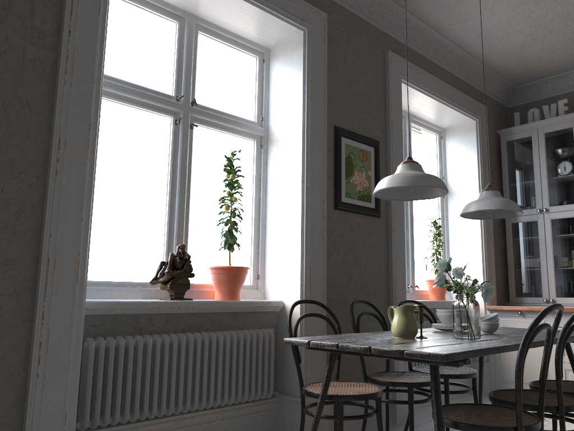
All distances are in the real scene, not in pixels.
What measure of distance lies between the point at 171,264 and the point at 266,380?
3.05 feet

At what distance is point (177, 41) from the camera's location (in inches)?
127

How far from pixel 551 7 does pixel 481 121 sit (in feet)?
4.53

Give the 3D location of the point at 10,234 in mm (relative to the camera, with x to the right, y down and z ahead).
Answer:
(-1243, 81, 2075)

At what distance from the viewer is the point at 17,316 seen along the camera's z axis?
2059 mm

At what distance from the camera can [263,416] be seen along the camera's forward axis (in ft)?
10.2

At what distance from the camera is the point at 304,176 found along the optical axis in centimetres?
332

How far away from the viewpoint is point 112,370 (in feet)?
7.92

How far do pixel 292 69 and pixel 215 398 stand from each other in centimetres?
222

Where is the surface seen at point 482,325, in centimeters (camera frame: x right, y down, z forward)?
(102, 65, 291)

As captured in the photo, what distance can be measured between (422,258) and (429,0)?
26.3 ft

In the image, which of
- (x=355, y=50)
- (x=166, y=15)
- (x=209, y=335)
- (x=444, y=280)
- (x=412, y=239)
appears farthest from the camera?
(x=412, y=239)

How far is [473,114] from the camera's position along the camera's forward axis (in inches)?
203

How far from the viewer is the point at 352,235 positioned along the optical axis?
3.62m

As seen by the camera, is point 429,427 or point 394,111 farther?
point 394,111

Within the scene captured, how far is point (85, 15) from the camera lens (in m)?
2.37

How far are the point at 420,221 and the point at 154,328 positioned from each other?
30.9 feet

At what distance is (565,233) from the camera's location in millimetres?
4873

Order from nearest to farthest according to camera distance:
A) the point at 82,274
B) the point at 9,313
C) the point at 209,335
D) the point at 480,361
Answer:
the point at 9,313, the point at 82,274, the point at 209,335, the point at 480,361

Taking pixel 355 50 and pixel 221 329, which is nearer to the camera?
pixel 221 329

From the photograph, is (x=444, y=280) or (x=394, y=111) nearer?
(x=444, y=280)

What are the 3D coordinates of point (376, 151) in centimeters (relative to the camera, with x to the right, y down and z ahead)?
(54, -50, 391)

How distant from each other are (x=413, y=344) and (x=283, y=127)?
6.15 feet
